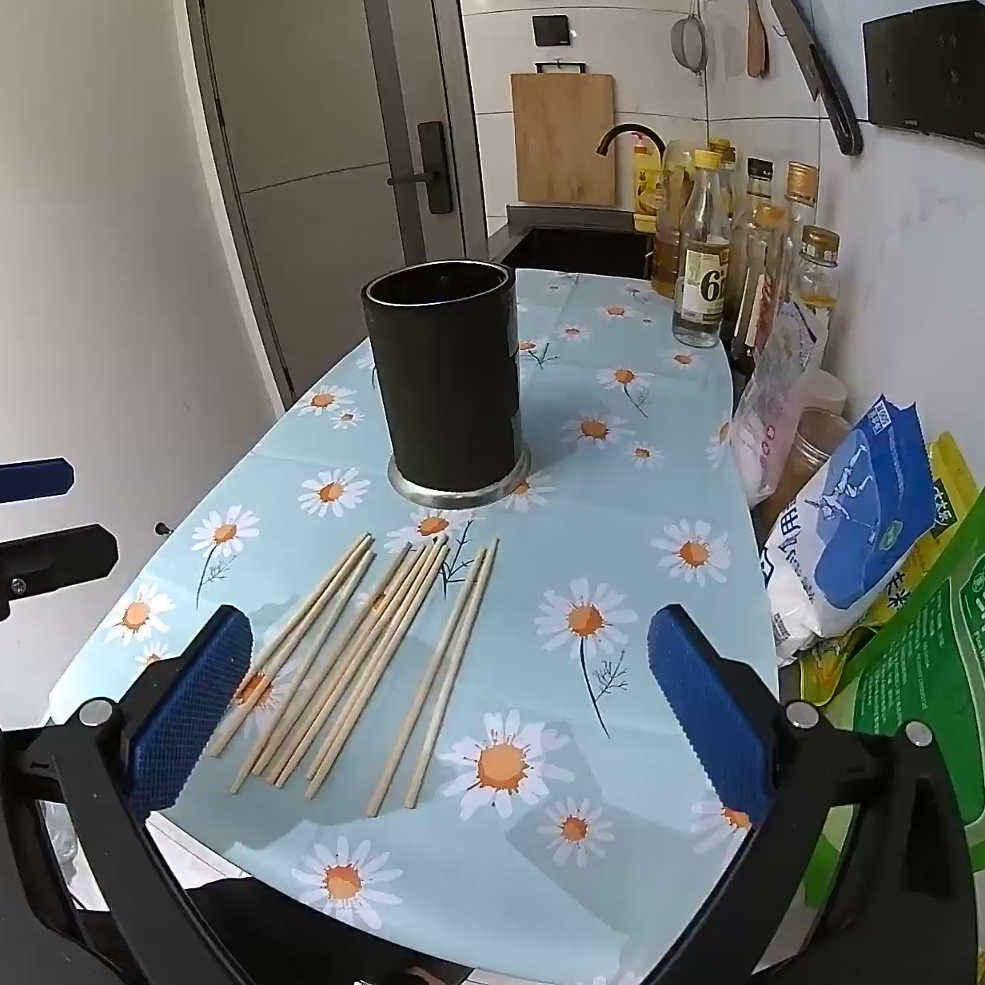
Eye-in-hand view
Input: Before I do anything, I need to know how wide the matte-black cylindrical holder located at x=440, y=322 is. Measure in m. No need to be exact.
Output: 0.10 m
